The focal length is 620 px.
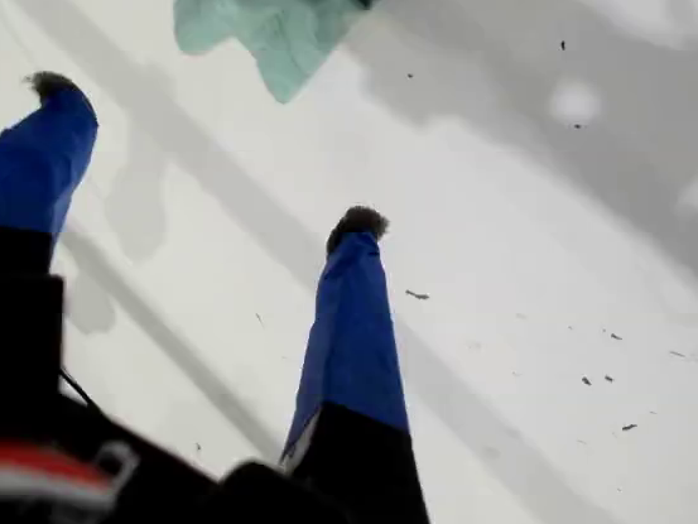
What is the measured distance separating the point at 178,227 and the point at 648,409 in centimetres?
24.3

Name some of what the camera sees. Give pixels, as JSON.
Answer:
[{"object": "tshirt", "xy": [279, 14]}]

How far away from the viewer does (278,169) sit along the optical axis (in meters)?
0.284

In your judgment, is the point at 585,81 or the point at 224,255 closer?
the point at 585,81

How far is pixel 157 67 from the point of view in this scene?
0.939 feet

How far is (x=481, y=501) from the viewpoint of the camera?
329 mm

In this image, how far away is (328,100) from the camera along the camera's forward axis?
25.2 cm

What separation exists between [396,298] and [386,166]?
66 mm

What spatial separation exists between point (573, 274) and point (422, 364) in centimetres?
9.1

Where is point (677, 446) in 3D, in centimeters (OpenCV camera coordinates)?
(13.1, 7.4, 25.2)

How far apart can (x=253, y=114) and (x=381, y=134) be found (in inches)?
2.47

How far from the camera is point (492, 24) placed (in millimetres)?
208

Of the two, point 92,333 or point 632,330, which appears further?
point 92,333

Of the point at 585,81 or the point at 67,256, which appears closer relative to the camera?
the point at 585,81

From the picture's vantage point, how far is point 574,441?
0.279 m

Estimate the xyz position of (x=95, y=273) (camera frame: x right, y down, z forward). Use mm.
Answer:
(-167, 8, 403)

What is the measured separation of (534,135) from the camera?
0.725 feet

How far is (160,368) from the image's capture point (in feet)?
1.398
